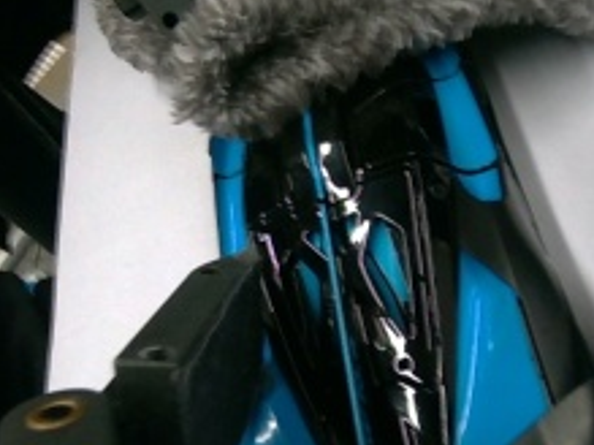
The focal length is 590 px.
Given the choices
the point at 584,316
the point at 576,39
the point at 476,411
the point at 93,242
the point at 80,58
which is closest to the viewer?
the point at 476,411

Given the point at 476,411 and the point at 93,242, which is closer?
the point at 476,411

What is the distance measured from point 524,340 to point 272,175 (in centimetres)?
5.3

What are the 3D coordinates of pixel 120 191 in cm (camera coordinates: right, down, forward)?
(-5.5, -1.0, 19.6)

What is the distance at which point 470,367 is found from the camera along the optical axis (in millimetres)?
76

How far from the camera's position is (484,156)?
0.10 metres

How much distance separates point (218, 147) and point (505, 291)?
70mm

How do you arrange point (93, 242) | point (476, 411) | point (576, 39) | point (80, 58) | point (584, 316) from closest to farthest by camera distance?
point (476, 411) → point (584, 316) → point (576, 39) → point (93, 242) → point (80, 58)

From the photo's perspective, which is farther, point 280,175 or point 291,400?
point 280,175

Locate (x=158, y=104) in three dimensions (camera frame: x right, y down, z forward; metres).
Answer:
(-0.046, -0.040, 0.209)

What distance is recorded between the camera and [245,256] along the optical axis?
0.09m

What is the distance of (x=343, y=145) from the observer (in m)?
0.11

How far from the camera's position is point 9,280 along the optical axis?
346mm

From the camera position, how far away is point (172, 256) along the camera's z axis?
170 millimetres

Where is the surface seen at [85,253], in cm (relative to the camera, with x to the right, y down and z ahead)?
(-6.4, 1.0, 19.0)

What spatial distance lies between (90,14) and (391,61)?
0.635ft

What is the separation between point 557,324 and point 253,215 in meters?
0.06

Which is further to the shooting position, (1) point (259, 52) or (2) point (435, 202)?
(1) point (259, 52)

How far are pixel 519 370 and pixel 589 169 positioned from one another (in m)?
0.07

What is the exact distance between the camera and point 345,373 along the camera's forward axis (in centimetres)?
8.4

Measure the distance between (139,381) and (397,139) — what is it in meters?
0.07

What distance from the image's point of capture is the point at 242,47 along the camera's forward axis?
0.12m

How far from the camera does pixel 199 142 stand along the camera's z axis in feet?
0.62
